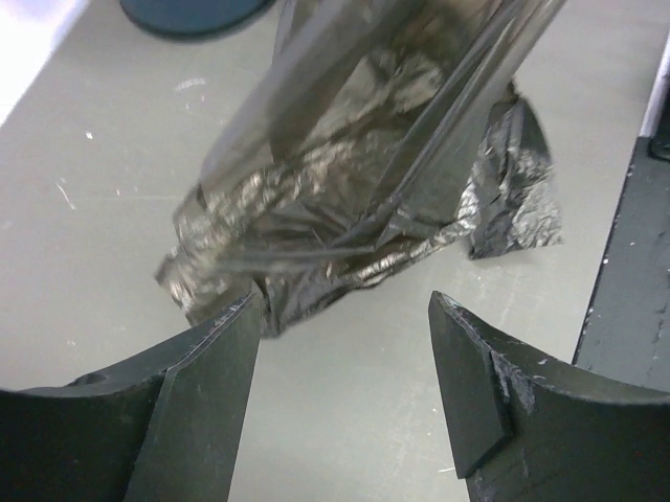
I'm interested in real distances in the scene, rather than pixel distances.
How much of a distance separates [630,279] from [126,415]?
45.8 centimetres

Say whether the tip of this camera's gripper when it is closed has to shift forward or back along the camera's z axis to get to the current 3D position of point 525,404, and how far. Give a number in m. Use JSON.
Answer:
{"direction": "back", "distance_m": 0.079}

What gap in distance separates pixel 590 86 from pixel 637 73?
54 millimetres

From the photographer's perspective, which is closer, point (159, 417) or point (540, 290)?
point (159, 417)

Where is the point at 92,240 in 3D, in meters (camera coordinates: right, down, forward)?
(-0.275, -0.013, 0.450)

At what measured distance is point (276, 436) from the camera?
38.1 cm

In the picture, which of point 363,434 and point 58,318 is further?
point 58,318

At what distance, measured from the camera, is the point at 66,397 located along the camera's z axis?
4.8 cm

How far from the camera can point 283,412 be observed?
1.269ft

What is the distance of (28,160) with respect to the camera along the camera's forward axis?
485 mm

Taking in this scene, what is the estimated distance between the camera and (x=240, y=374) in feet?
0.402

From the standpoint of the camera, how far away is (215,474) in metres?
0.101

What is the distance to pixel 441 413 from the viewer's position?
37.7cm

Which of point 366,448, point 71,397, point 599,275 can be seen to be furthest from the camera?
point 599,275

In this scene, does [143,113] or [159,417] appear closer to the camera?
[159,417]

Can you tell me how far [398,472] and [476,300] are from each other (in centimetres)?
17.6

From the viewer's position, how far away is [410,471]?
1.199 feet

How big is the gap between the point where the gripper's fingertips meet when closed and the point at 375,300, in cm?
26.5

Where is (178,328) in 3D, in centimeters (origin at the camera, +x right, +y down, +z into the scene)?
(-16.5, 7.9, 41.6)

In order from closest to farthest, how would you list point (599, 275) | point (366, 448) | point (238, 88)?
point (366, 448), point (599, 275), point (238, 88)

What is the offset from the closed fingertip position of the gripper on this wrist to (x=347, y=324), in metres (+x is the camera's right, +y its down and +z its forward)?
(0.006, 0.053, 0.256)

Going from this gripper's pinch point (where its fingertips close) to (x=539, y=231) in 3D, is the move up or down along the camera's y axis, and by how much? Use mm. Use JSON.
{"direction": "up", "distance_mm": 38}

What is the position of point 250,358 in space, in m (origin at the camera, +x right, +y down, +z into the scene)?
(-0.030, 0.035, 0.135)

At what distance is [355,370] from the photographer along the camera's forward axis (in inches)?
15.46

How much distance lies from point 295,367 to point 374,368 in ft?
0.250

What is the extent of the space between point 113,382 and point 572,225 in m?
0.446
